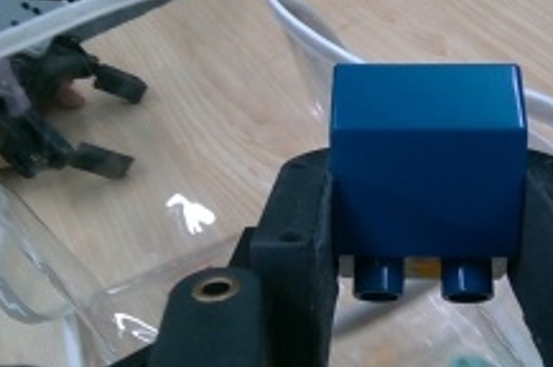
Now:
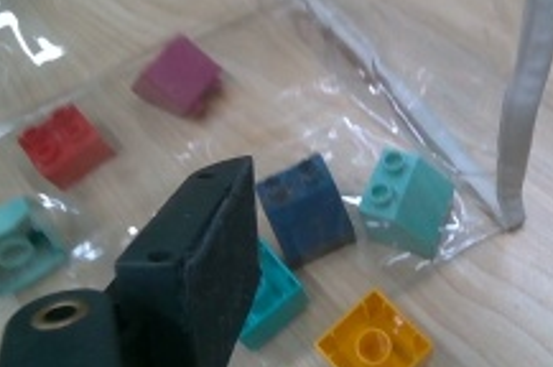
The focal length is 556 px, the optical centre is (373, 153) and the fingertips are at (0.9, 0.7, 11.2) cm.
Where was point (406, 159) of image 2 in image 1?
[472, 363]
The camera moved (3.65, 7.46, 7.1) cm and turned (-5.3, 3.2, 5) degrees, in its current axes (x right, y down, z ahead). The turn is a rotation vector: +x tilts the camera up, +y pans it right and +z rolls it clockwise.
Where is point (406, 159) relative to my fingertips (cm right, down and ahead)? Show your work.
Match in image 1: (472, 363)
Lens distortion: small
Without the rotation = (472, 363) rotated by (5.3, -3.2, -5) degrees = (453, 297)
Shift in y = 297 - 159 = 138 px
Pixels from centre = 297 - 153 = 144 px
Depth = (focal length * move down - pixels from centre * move ahead) / shift = (556 * 7.46 - 144 * 7.1) / 138 = (4147.76 - 1022.4) / 138 = 3125.36 / 138 = 22.6 cm
Right of the camera = (x - centre x) * depth / focal length = (406 - 373) * 22.6 / 556 = 1.3 cm
Down from the camera = (y - centre y) * depth / focal length = (159 - 153) * 22.6 / 556 = 0.2 cm
Offset = (right, down, depth) - fingertips = (1.3, 0.2, 22.6) - (0.9, 0.7, 11.2) = (0.4, -0.5, 11.4) cm
Between the fingers? no
